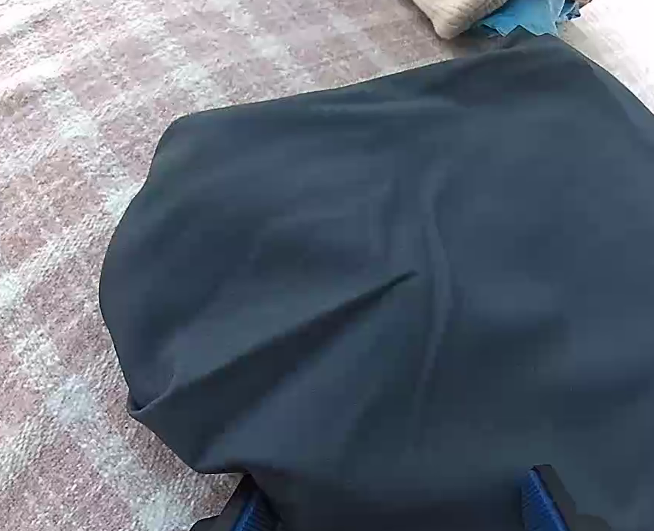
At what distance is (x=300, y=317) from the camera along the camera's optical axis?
0.108 meters

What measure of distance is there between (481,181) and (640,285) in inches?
2.59

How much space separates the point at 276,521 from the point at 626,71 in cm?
47.1

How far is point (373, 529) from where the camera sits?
100mm

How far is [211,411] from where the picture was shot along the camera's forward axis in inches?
4.00

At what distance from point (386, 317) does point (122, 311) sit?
68 millimetres

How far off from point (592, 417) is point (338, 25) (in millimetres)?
203

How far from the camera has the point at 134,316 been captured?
0.365 feet

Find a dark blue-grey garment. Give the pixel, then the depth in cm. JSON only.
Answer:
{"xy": [448, 308], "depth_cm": 11.6}

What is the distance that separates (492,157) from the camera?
0.145 m

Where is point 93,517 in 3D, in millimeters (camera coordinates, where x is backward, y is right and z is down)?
(-99, -66, 63)

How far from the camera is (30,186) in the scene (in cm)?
12.8

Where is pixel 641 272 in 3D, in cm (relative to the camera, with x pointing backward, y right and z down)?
(-13.2, 10.7, -0.2)

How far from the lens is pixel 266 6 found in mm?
196

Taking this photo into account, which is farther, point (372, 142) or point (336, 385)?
point (372, 142)

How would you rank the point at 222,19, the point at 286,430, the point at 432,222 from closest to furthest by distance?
1. the point at 286,430
2. the point at 432,222
3. the point at 222,19

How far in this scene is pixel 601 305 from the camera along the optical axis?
0.126m

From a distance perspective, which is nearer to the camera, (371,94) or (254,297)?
(254,297)
